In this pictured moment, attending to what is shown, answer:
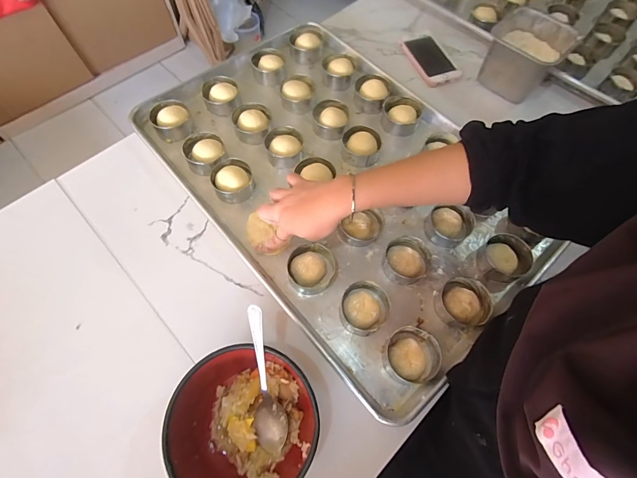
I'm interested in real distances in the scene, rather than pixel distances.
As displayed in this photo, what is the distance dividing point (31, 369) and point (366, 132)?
1.795 ft

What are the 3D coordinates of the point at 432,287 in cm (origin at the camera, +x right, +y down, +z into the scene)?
(15.4, 6.6, 44.8)

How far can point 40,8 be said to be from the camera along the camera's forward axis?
4.249ft

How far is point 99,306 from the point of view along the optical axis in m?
0.431

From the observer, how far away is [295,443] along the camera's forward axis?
355 millimetres

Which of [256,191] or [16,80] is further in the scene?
[16,80]

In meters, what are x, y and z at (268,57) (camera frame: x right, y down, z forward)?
(-0.088, -0.320, 0.587)

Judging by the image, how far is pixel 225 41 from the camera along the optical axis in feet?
5.495

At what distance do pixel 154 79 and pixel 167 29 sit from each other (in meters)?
0.257

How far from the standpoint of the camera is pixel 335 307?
0.440 meters

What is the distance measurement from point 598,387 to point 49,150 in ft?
5.953

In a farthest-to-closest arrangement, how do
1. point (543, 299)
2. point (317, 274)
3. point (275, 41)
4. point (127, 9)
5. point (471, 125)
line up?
point (127, 9)
point (275, 41)
point (317, 274)
point (471, 125)
point (543, 299)

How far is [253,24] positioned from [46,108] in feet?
3.466

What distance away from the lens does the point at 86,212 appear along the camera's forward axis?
489 millimetres

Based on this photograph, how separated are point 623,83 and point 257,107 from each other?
0.619 metres

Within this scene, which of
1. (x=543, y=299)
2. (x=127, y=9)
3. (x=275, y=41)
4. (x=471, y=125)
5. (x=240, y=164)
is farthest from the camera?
(x=127, y=9)

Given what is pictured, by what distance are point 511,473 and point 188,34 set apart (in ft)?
6.940

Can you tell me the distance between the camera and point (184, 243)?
47.0 centimetres

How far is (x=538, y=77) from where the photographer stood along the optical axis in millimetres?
531

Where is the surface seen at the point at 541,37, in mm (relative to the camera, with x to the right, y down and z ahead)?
(379, -341, 565)

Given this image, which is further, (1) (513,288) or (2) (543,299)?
(1) (513,288)

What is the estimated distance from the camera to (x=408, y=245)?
1.508ft

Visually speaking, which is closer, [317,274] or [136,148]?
[317,274]
